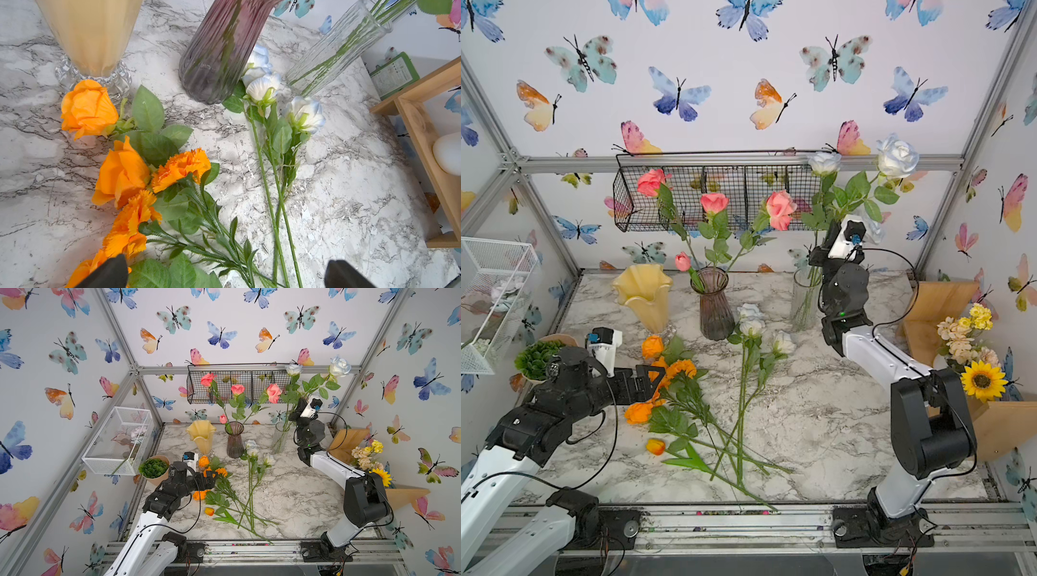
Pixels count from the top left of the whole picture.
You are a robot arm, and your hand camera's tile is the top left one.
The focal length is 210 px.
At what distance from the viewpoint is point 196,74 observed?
1.081ft

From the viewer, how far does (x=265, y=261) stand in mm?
323

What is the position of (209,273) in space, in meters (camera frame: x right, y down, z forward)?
(-0.027, 0.160, 0.280)

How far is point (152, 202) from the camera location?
237 mm

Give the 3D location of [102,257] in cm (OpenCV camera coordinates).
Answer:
(-12.3, 10.3, 20.2)

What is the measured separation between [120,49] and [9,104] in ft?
0.481

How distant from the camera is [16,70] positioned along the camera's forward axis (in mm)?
265

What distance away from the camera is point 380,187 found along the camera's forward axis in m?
0.526

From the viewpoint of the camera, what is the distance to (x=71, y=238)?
23.1cm

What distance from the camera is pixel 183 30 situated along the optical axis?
16.61 inches

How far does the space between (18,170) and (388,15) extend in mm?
576

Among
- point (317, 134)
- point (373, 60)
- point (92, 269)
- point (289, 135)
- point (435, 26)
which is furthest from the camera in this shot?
point (373, 60)

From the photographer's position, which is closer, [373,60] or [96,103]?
[96,103]

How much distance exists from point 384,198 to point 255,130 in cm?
37.1

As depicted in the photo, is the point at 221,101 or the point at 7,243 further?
the point at 221,101

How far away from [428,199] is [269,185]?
0.550 m

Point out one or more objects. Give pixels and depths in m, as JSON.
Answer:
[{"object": "yellow vase", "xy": [88, 11], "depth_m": 0.180}]

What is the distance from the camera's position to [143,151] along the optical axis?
26.4 cm
